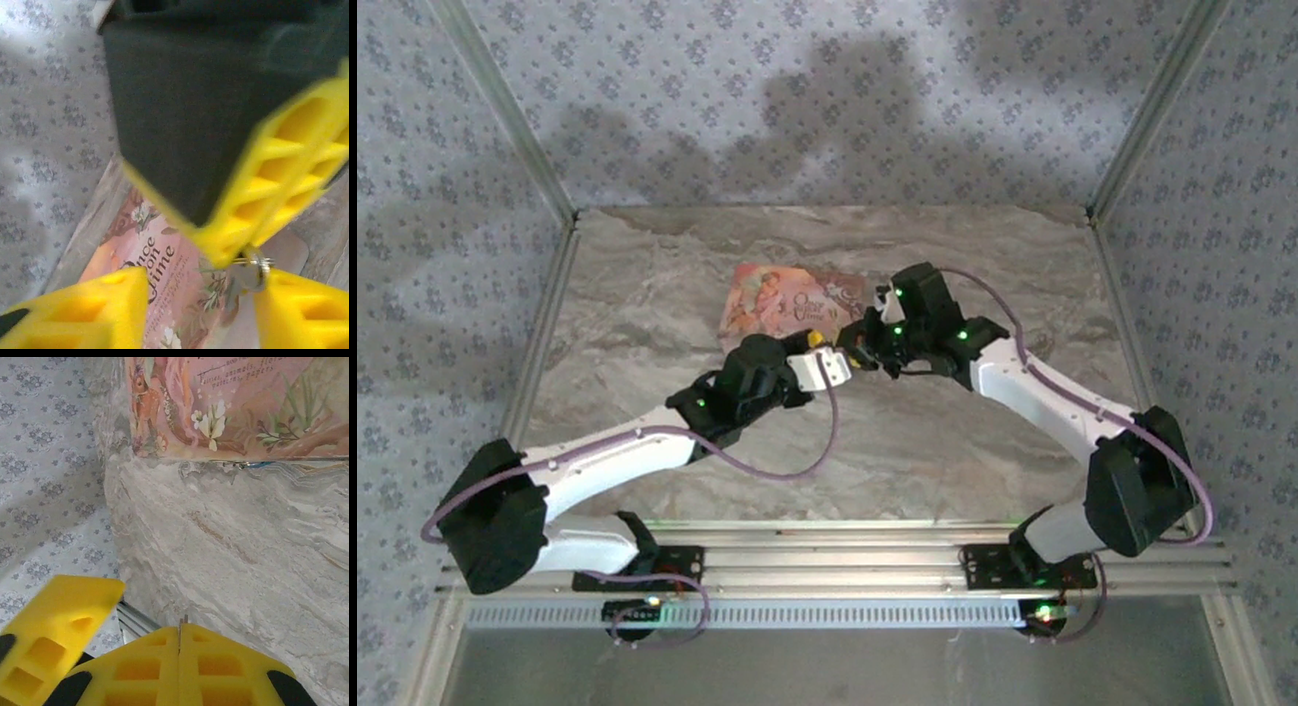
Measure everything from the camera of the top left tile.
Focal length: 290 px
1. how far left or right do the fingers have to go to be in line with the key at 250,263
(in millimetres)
14 mm right.
